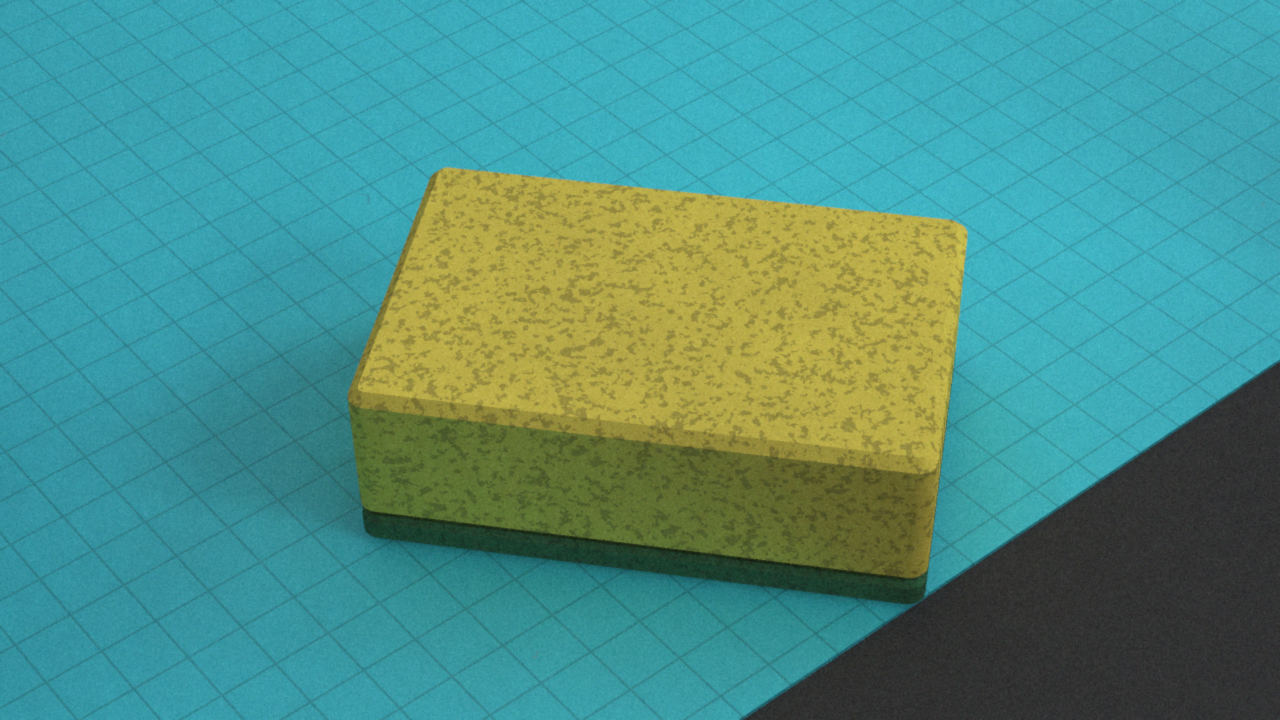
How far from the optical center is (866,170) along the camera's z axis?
53.1 cm

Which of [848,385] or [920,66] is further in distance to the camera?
[920,66]

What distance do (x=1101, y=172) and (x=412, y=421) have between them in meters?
0.18

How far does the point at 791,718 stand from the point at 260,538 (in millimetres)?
104

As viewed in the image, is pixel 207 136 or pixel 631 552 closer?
pixel 631 552

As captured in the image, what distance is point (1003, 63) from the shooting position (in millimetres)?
558

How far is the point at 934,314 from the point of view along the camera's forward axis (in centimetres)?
44.3

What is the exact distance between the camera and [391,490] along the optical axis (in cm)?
44.3

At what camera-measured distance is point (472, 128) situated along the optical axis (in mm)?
543

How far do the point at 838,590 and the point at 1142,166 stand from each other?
0.466ft

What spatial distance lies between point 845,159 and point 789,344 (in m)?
0.11

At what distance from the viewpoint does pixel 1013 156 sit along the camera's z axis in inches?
21.00

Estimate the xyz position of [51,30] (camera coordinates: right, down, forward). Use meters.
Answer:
(-0.136, -0.076, 0.572)

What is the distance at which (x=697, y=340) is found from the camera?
0.44 meters

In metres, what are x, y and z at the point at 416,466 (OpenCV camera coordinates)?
(-0.040, 0.019, 0.438)

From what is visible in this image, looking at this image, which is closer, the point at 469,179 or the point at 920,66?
the point at 469,179

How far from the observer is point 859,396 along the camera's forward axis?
1.403 feet
